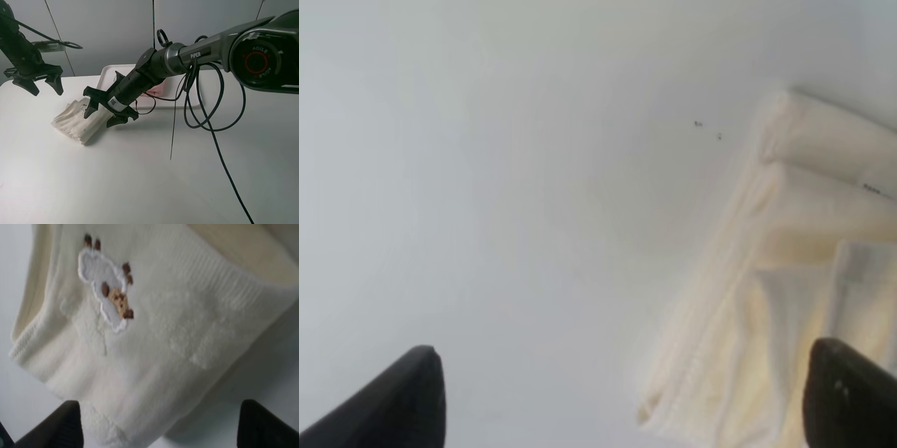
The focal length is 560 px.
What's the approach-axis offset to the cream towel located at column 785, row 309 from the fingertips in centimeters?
7.5 centimetres
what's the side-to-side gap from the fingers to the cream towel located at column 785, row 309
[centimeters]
right by 6.2 centimetres
